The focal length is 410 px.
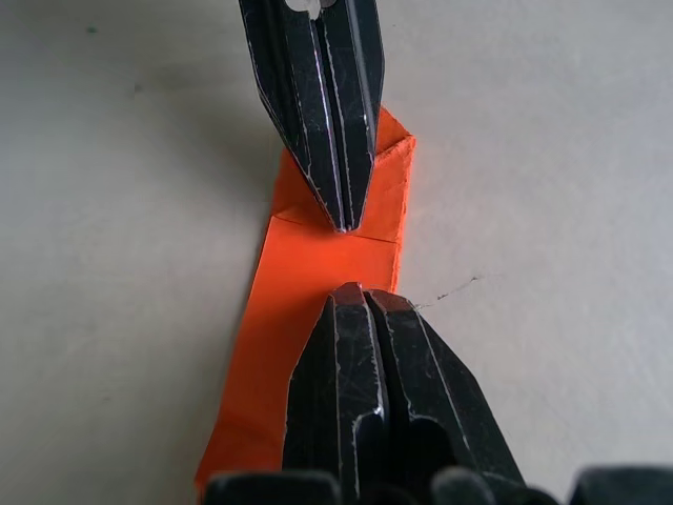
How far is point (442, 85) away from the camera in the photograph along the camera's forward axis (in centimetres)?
13.6

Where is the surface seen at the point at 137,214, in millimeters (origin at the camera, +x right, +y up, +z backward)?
(-56, 11, -116)

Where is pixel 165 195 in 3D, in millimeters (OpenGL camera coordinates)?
(-49, 16, -118)

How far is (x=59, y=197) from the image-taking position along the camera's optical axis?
11.7 centimetres

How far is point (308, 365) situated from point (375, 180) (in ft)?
0.211

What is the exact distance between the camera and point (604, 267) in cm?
11.2

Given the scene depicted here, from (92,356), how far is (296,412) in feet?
0.218

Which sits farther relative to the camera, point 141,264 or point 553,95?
point 553,95

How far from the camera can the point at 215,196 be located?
0.119 m

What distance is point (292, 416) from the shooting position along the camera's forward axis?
0.062 m

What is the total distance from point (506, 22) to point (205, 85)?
111mm

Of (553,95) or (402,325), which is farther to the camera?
(553,95)

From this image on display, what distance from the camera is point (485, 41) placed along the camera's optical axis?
14.6 cm

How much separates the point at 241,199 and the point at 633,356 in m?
0.111

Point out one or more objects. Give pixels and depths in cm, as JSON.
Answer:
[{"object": "strip", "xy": [314, 263], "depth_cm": 10.9}]

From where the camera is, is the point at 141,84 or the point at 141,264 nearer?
the point at 141,264

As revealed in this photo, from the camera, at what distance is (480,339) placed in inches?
4.07

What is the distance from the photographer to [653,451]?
94 mm
